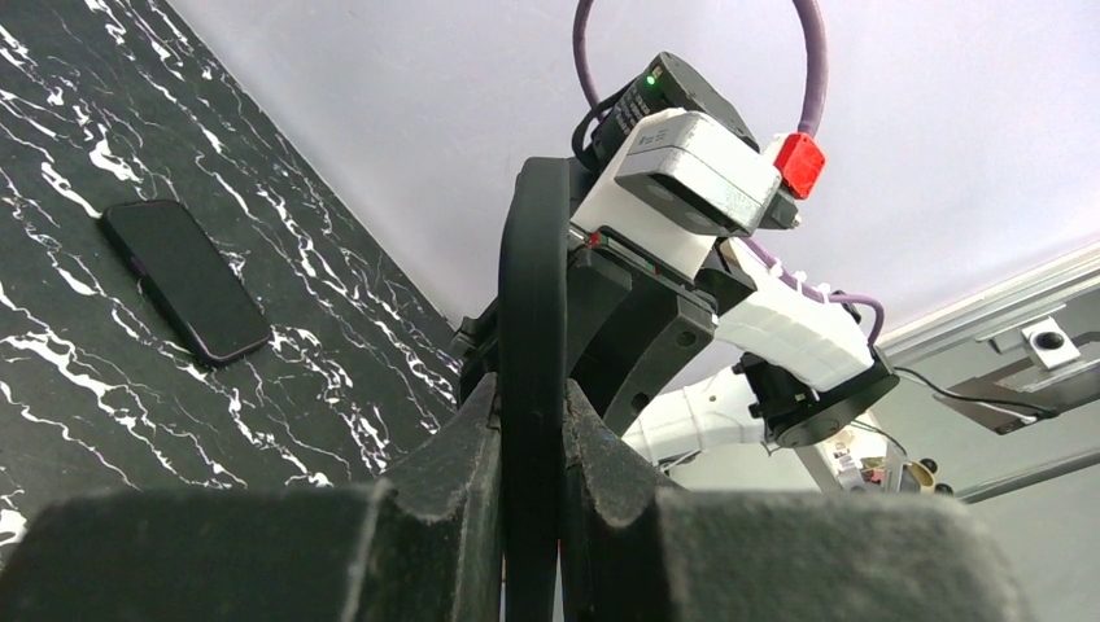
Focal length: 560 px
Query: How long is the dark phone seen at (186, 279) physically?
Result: 153 mm or so.
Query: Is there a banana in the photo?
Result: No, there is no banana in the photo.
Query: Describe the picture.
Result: A wrist or gripper camera view shows dark gripper fingers, a dark phone on a black and white marbled surface, and a white and black robot arm with a purple cable against a pale wall.
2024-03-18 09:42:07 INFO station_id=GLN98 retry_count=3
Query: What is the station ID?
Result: The station ID is GLN98.
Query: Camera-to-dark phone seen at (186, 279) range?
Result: About 460 mm.
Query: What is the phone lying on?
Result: A black and white marbled surface
